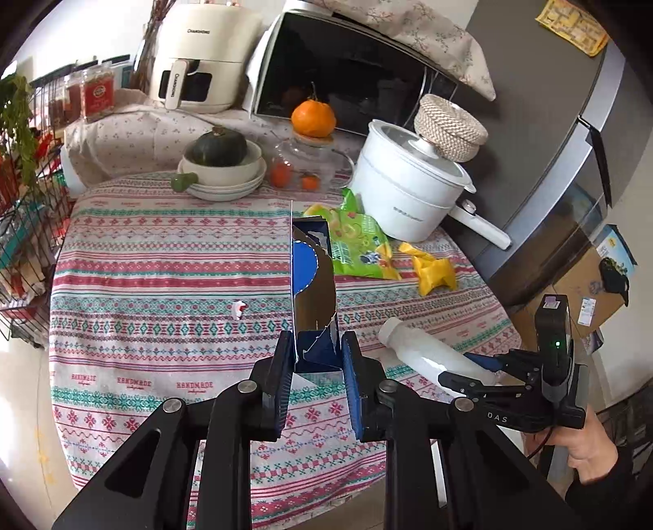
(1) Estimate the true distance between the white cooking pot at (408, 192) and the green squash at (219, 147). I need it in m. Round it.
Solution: 0.33
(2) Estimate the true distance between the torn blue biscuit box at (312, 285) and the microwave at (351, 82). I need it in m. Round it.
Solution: 0.50
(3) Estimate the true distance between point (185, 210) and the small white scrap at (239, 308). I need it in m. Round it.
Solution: 0.21
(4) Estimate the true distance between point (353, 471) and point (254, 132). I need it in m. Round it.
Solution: 0.62
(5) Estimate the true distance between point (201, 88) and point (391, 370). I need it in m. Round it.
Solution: 0.65
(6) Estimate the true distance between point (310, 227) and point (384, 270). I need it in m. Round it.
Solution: 0.28
